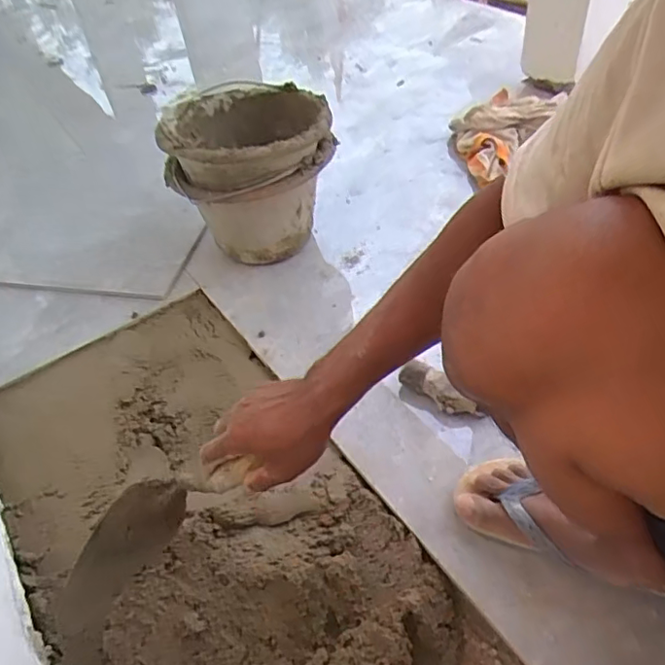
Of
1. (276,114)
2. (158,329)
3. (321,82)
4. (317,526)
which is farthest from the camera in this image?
(321,82)

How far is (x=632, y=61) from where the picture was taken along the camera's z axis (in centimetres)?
24.6

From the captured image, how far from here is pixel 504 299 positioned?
259 millimetres

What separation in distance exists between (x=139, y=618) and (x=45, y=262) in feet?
2.25

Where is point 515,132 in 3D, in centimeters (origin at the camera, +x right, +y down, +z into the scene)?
(34.2, -37.3, 109.7)

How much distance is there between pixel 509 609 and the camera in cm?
56.1

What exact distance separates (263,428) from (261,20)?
2140mm

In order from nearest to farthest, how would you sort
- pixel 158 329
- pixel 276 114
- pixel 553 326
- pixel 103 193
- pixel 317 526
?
pixel 553 326
pixel 317 526
pixel 158 329
pixel 276 114
pixel 103 193

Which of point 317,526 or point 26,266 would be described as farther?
point 26,266

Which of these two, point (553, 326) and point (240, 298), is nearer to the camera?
point (553, 326)

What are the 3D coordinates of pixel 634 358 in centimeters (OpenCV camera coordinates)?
(12.0, 1.0, 23.3)

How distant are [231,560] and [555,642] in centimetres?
31.9

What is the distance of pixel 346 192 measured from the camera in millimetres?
1085

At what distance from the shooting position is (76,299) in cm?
94.9

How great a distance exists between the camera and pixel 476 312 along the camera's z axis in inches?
10.70

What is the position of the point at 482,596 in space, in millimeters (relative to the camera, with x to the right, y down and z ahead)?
(146, 257, 572)

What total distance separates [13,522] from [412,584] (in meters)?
0.47

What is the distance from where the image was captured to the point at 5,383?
84.6 centimetres

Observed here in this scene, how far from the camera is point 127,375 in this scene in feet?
2.74

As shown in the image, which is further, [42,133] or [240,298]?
[42,133]

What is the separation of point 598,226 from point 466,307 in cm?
6.8

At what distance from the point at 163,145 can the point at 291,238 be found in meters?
0.23

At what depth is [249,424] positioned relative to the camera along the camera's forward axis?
502mm
